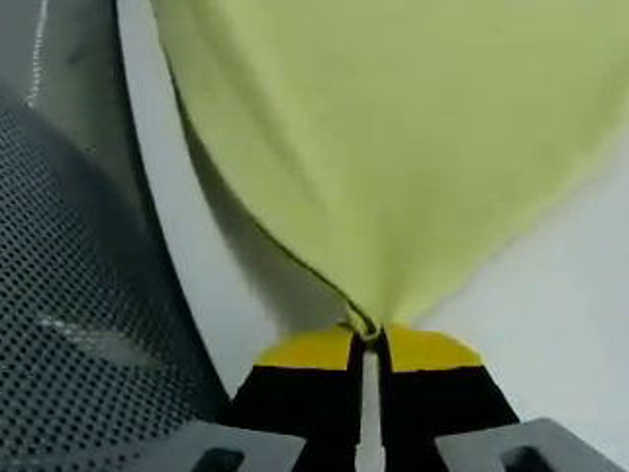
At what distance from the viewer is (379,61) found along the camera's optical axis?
18.3 cm

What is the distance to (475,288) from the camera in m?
0.142

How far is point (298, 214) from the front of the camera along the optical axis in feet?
0.515

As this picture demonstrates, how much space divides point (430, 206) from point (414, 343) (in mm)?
70

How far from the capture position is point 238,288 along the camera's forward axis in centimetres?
15.2

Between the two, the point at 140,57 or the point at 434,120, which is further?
the point at 140,57

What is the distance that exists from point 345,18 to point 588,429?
221mm

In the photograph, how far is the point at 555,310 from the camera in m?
0.133

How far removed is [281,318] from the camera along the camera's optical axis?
14.7cm

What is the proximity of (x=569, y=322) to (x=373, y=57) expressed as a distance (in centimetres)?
14.7

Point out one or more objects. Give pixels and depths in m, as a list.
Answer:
- garment (398,65): 0.181 m

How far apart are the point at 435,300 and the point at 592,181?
89mm

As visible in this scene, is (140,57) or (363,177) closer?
(363,177)

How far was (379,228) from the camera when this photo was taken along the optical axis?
0.153 metres

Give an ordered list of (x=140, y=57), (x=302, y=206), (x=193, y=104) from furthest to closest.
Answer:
(x=140, y=57) > (x=193, y=104) > (x=302, y=206)

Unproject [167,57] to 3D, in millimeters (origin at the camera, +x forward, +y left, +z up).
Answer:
(203, 84, 93)

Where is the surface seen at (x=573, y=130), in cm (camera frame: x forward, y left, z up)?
(15.8, -11.7, 4.4)

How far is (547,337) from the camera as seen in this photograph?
130mm
